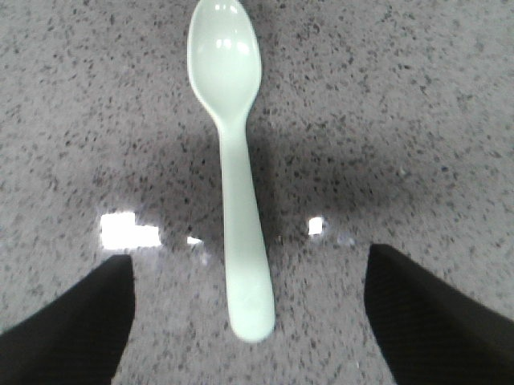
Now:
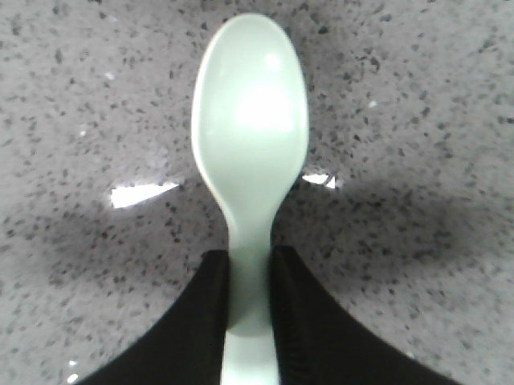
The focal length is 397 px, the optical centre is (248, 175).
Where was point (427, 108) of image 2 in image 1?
[351, 58]
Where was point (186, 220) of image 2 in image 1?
[189, 137]
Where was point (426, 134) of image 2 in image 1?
[351, 75]
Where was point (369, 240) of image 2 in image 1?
[318, 151]
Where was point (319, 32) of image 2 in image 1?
[280, 7]
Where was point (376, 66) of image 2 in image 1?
[317, 30]
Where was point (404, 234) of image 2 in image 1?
[341, 147]
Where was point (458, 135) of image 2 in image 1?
[373, 76]
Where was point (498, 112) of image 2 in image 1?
[398, 61]
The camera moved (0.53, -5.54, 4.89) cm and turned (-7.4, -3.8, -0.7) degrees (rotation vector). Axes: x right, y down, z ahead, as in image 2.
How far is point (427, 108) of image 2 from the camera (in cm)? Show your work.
In image 1: (351, 58)
Lens distortion: small
Corrected for the turn = (351, 58) rotated by (7.4, 3.8, 0.7) degrees = (387, -2)
Shift in y = -2 - 108 = -110 px
Pixels from centre = -2 - 175 = -177 px
Depth = (focal length * move down - pixels from centre * move ahead) / shift = (397 * (-5.54) - (-177) * 4.89) / (-110) = (-2199.38 - (-865.53)) / (-110) = -1333.85 / (-110) = 12.1 cm
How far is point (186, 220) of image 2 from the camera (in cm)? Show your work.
In image 1: (189, 137)
Lens distortion: small
Corrected for the turn = (189, 137) rotated by (7.4, 3.8, 0.7) degrees = (216, 84)
Shift in y = 84 - 220 = -136 px
Pixels from centre = 84 - 175 = -91 px
Depth = (focal length * move down - pixels from centre * move ahead) / shift = (397 * (-5.54) - (-91) * 4.89) / (-136) = (-2199.38 - (-444.99)) / (-136) = -1754.39 / (-136) = 12.9 cm
